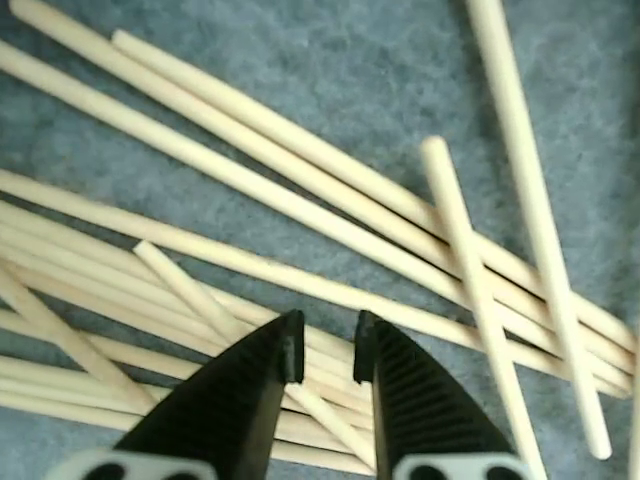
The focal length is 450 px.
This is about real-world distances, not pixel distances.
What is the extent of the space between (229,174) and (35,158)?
5.0 cm

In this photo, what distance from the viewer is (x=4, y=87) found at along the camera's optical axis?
0.106 meters

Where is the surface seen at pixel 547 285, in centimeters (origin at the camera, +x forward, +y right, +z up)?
(11.1, 5.3, -1.1)

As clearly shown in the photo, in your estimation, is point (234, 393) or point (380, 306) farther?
point (380, 306)

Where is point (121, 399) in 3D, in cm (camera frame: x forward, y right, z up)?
(14.2, -6.6, -5.0)

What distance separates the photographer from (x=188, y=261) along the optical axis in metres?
0.122

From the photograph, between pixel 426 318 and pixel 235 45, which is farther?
pixel 426 318

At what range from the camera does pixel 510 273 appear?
11.4 centimetres

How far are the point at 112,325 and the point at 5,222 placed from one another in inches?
1.57

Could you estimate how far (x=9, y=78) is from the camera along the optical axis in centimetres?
10.4

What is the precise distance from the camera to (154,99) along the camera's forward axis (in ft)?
0.340

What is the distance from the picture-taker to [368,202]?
0.108 m

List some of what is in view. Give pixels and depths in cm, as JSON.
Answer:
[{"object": "chopsticks", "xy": [301, 210], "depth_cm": 11.0}]

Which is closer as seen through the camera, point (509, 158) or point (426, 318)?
point (509, 158)

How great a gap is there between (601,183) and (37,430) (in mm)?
192

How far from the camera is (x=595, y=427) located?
0.126m

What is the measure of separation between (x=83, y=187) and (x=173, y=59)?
42mm

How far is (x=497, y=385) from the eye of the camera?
0.420 ft
